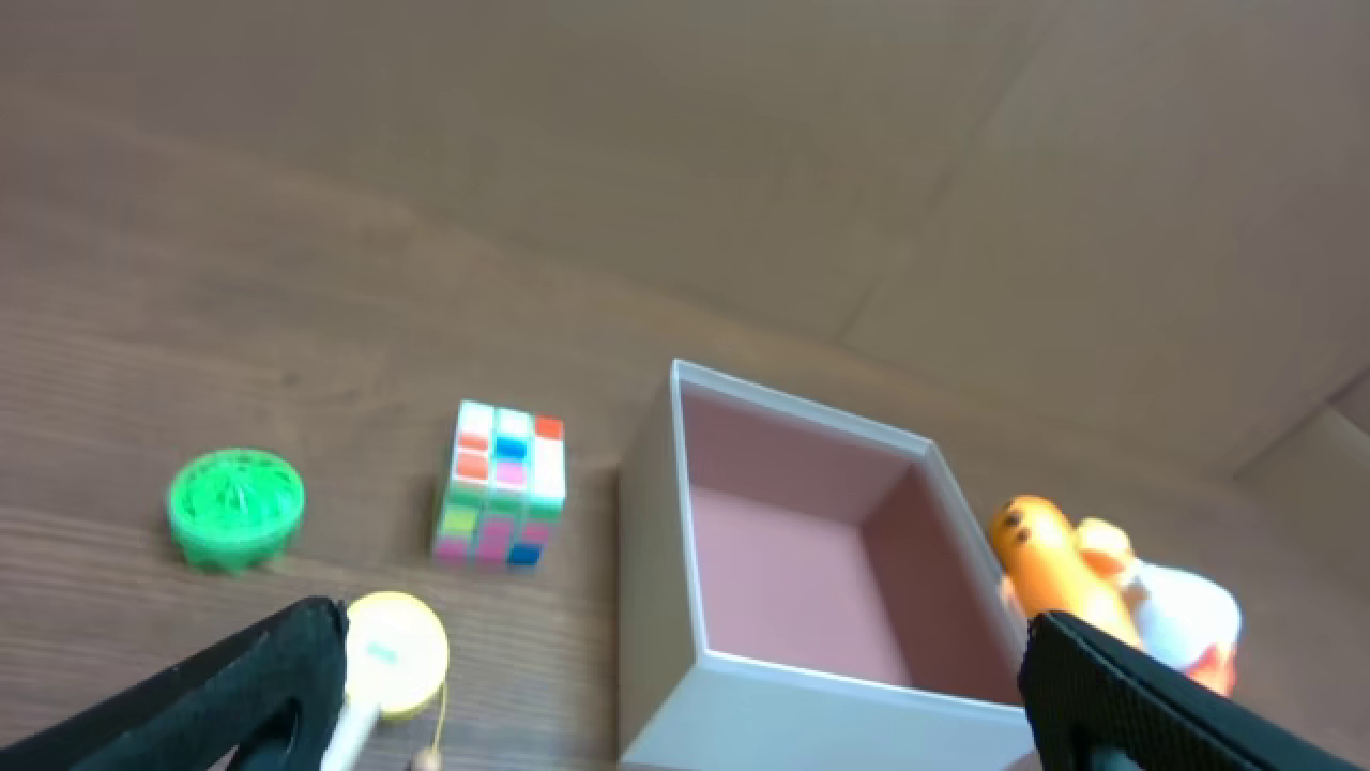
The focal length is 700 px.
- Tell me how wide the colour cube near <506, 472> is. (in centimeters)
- approx. 5.5 cm
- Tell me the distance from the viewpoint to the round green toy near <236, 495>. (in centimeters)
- approx. 30.4 cm
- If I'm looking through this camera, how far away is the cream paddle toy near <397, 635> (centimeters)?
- approx. 29.3 cm
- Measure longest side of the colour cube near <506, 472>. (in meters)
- approx. 0.078 m
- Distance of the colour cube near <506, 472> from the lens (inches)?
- approx. 13.2 in
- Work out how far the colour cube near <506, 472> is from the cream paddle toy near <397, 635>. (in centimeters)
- approx. 8.4 cm
